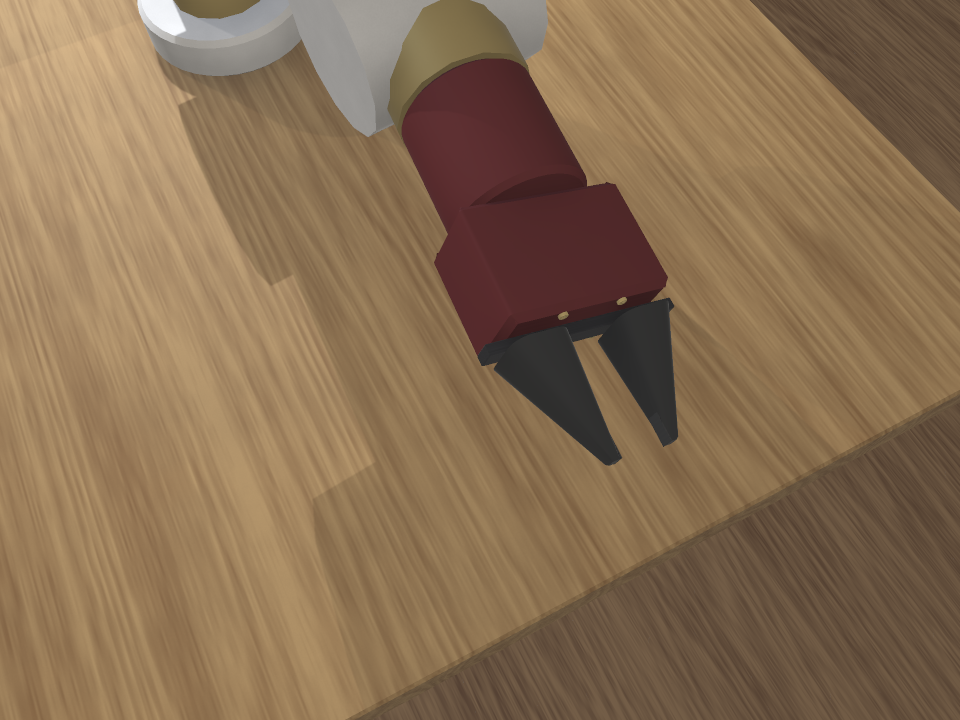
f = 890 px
> Give the depth of the spot at pixel [277, 284] relative to the camera.
It's roughly 60.2 cm from the lens.
> i need the depth for the spot at pixel [219, 315]
Approximately 59.1 cm.
> From where this photo was taken, how far away is the spot at pixel [233, 54]?
About 67.6 cm.
> Kindly provide the distance between the spot at pixel [670, 288] and the spot at pixel [277, 284].
Roughly 26.4 cm in a straight line.
> From this vantage point, how far off is the spot at pixel [538, 66]?
It's about 69.3 cm away.
